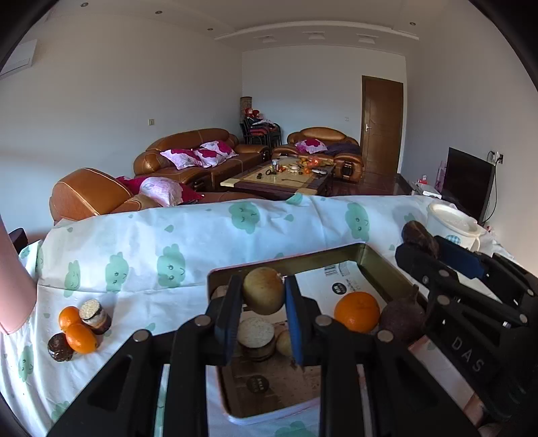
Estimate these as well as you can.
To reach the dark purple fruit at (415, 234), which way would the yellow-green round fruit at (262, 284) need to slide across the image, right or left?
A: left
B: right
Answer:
B
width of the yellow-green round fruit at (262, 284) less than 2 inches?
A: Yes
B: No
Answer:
A
